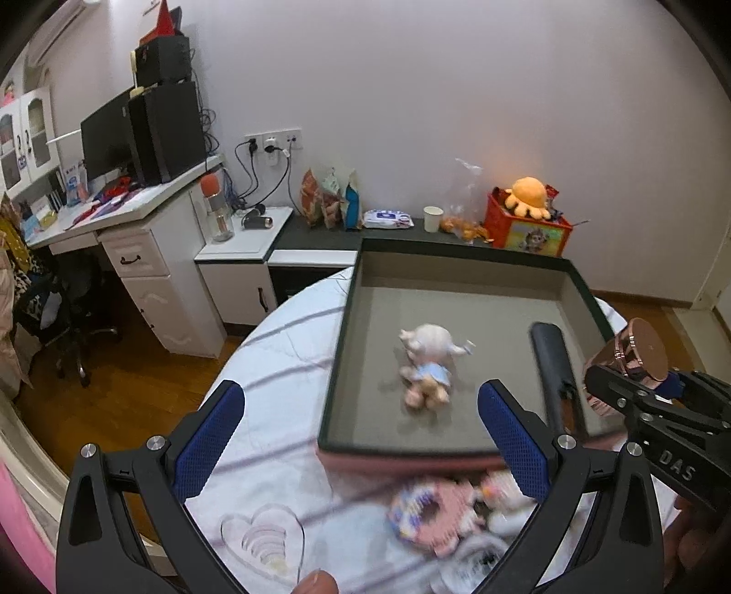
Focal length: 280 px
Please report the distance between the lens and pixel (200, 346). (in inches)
That's 38.7 inches.
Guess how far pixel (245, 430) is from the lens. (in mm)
Depth: 196 millimetres.
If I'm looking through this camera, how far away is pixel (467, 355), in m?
Pixel (467, 355) sits about 0.249 metres away.
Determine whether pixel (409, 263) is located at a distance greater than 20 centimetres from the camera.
yes
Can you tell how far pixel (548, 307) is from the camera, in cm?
Approximately 29.3 centimetres.
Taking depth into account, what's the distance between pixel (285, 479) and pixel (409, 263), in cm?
Approximately 25.4 centimetres.
